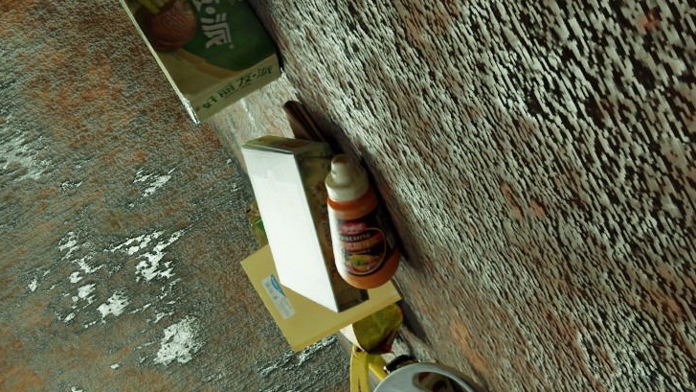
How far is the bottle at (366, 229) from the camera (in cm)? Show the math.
Edges: (350, 155), (369, 289)
Physical span ~ 13.3 cm
Span in pixels = sqrt((369 - 350)**2 + (289 - 155)**2) = 135 px
Focal length ~ 880 px
Depth = focal length * physical span / span in pixels = 880 * 13.3 / 135 = 86.7 cm
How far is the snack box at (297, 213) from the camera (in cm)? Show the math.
Edges: (282, 137), (333, 311)
Physical span ~ 20.6 cm
Span in pixels = sqrt((333 - 282)**2 + (311 - 137)**2) = 181 px
Depth = focal length * physical span / span in pixels = 880 * 20.6 / 181 = 100.2 cm
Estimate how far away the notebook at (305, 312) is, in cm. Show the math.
Edges: (285, 338), (393, 284)
Physical span ~ 15.4 cm
Span in pixels = sqrt((393 - 285)**2 + (338 - 284)**2) = 121 px
Depth = focal length * physical span / span in pixels = 880 * 15.4 / 121 = 112.0 cm
